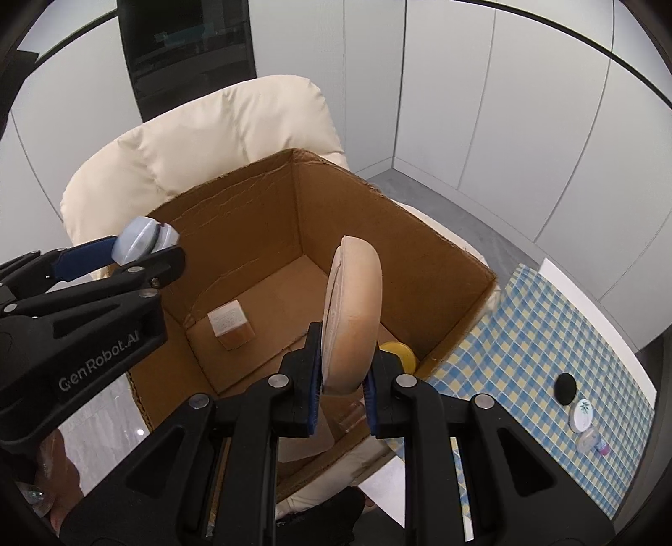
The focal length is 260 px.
In terms of depth, which comes first from the camera: the checkered tablecloth at x=546, y=336 or pixel x=410, y=65? checkered tablecloth at x=546, y=336
the depth at pixel x=223, y=364, in centimeters? 35
What's the z-distance of the small carton at x=231, y=324 from the camera, in centimeters? 33
Where along the depth axis is the peach oval case at x=355, y=303, counting from the camera, in centimeters? 8
Give me the range from the camera to the cream padded chair at x=189, y=139. Use centimeters. 33
What's the range from the camera to pixel x=277, y=341, in centimeters? 38
